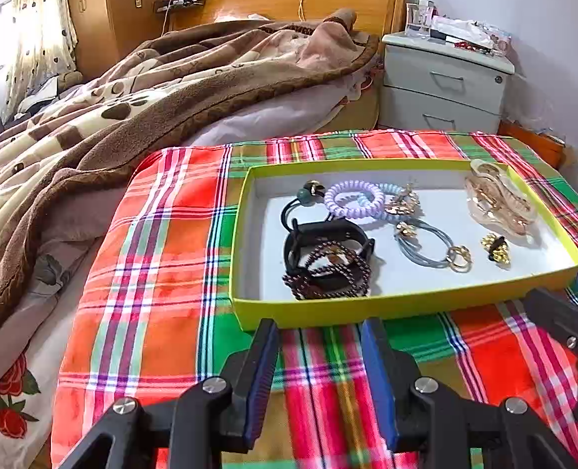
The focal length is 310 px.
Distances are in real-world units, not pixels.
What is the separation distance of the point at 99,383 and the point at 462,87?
3.248ft

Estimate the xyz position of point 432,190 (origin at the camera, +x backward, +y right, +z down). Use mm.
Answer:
(-286, 144, -47)

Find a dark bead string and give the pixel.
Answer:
(328, 274)

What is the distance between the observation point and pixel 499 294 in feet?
0.57

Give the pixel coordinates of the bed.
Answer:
[148,104]

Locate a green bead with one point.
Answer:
(303,199)

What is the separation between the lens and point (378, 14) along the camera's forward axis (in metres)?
0.98

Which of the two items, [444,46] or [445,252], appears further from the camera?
[444,46]

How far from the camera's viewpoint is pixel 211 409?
0.07 metres

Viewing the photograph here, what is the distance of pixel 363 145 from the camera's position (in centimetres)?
35.5

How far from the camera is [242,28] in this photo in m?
1.11

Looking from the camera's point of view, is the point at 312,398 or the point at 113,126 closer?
the point at 312,398

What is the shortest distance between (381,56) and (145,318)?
97.9 centimetres

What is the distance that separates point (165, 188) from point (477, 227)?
32.0 centimetres

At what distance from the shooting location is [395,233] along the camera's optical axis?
234 mm

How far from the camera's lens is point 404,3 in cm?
90.5

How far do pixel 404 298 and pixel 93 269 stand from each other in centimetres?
26.1

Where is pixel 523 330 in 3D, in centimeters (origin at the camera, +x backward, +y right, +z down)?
(-16.7, 16.8, 6.9)

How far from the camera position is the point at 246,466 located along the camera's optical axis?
128 mm

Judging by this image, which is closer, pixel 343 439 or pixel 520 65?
pixel 343 439
